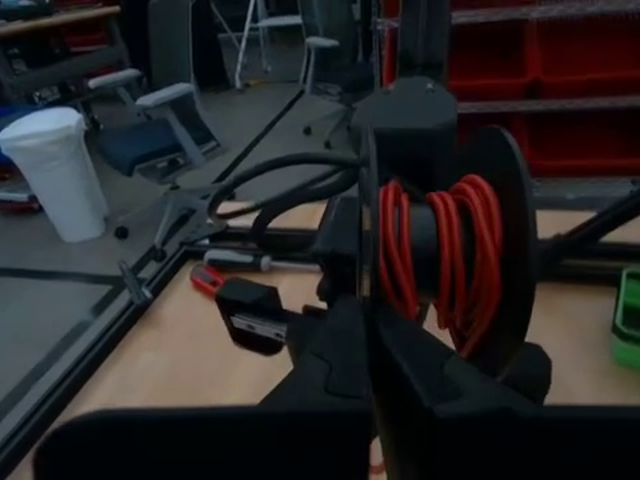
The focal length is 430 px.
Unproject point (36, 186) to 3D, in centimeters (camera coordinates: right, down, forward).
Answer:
(-144.6, -27.6, 223.0)

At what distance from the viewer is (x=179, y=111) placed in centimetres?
188.7

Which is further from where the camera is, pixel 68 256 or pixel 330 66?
pixel 330 66

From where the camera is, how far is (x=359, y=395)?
0.061 m

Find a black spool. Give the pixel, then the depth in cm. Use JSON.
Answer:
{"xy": [516, 254], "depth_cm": 10.7}

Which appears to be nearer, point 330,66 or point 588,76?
point 588,76

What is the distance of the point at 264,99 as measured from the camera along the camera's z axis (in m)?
4.333

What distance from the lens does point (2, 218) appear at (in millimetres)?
2760

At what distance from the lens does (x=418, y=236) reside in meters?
0.117

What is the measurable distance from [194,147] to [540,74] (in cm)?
146.1

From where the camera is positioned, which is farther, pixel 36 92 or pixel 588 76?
pixel 36 92

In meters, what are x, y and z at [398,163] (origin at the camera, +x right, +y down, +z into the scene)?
(0.044, -0.043, 0.241)

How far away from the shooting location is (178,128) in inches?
75.05

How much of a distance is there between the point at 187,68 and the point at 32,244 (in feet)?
4.508

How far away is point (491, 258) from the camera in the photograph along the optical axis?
4.34 inches

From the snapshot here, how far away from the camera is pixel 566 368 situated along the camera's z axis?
428 millimetres

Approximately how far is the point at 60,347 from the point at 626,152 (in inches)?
92.78

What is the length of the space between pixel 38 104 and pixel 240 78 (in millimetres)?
2353
